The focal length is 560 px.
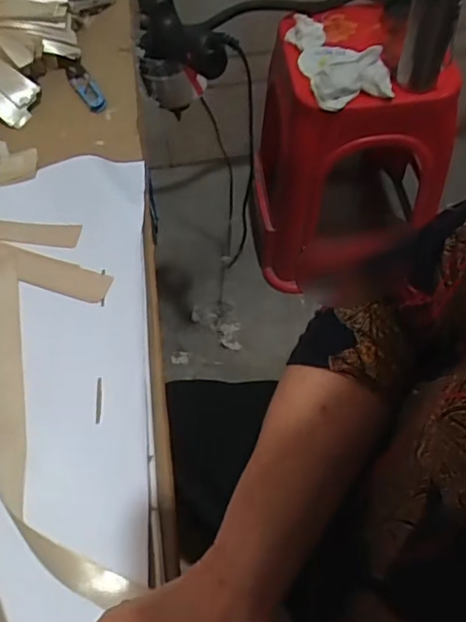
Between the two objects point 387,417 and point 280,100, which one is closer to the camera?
point 387,417

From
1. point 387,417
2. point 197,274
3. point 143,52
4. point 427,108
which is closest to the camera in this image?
point 387,417

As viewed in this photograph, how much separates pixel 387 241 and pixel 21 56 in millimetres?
863

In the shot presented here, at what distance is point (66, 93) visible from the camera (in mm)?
671

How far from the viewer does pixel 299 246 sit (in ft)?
4.130

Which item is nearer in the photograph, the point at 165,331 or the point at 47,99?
the point at 47,99

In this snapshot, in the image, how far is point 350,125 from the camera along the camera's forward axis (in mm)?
1000

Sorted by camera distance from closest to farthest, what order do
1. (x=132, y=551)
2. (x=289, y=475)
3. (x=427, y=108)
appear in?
(x=289, y=475) → (x=132, y=551) → (x=427, y=108)

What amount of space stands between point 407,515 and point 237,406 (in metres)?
0.315

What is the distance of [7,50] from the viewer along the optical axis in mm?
649

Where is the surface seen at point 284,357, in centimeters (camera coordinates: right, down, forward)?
(12.0, 10.8, 129.1)

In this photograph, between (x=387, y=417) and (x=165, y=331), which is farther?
(x=165, y=331)

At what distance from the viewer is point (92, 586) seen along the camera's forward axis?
36.1 cm

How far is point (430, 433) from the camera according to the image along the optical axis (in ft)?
0.965

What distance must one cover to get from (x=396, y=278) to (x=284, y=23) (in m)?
0.620

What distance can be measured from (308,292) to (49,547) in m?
1.030

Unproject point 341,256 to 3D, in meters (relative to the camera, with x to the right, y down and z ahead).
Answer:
(0.254, -0.127, 1.296)

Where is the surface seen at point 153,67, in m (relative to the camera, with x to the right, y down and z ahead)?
(-0.103, -0.315, 0.722)

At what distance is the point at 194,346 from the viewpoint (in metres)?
1.274

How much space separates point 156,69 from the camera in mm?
722

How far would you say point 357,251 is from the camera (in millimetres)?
1294

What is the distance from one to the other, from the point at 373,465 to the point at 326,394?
0.055m

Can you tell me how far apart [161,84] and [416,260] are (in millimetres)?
784
